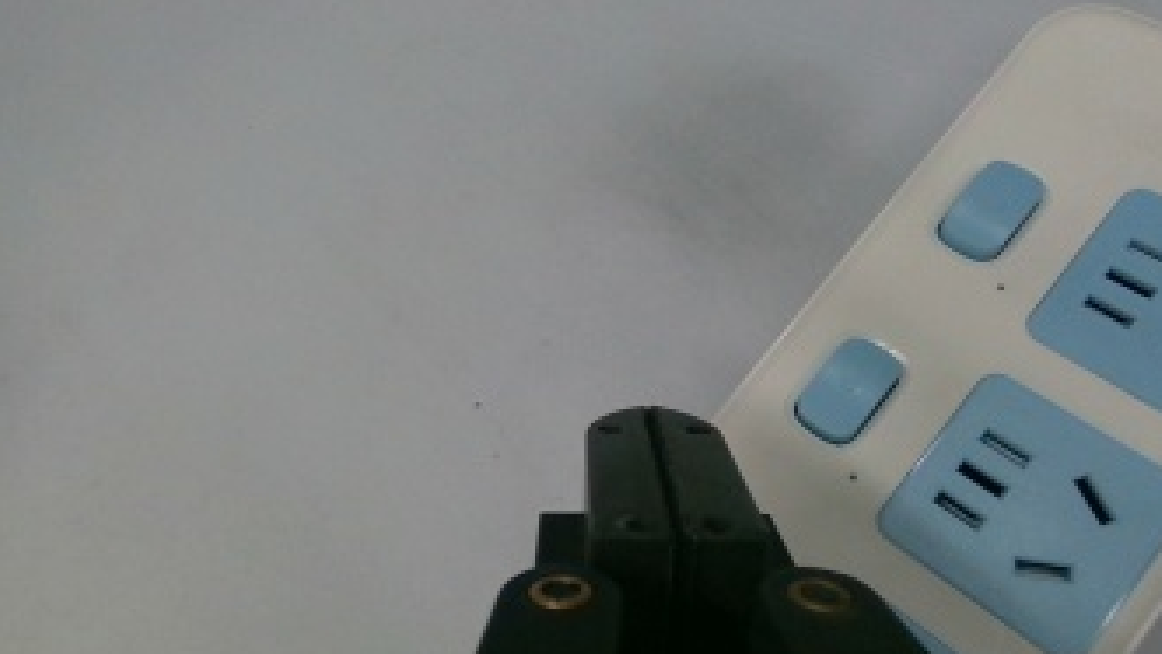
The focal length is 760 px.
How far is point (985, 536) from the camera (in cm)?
11.7
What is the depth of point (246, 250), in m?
0.208
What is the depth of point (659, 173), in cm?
18.5
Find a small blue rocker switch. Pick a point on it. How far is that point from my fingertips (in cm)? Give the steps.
Where the fingertips would meet: pixel (629, 456), depth ≈ 11.2 cm
Small blue rocker switch: pixel (848, 389), depth ≈ 12.9 cm
Forward = object depth − fingertip depth = 12.9 − 11.2 = 1.7 cm
Right of the fingertips ≈ 3.8 cm
Down from the fingertips ≈ -1.0 cm
Total distance = √(forward² + right² + down²) = √(1.7² + 3.8² + (-1.0)²) = 4.3 cm
